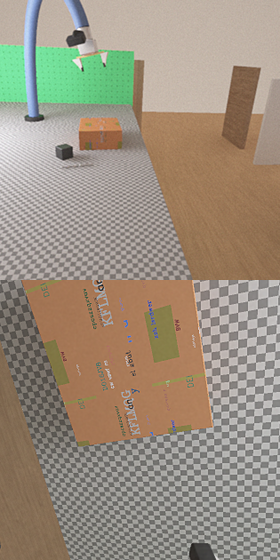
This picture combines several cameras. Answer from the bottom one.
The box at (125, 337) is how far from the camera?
10.6 inches
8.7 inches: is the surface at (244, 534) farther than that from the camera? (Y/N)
Y
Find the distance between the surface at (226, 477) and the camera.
15.4 inches
